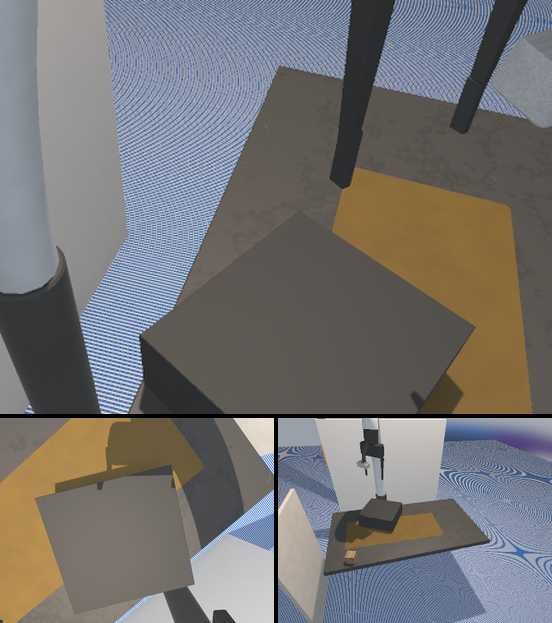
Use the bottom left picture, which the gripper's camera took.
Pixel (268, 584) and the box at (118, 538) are 62.1 centimeters apart.
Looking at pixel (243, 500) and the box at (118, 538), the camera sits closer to the box at (118, 538).
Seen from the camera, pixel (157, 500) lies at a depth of 31.2 centimeters.
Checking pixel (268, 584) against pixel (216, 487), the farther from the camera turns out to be pixel (268, 584).
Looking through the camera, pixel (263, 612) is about 58.0 centimeters away.
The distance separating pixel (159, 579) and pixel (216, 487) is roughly 23.5 centimeters.
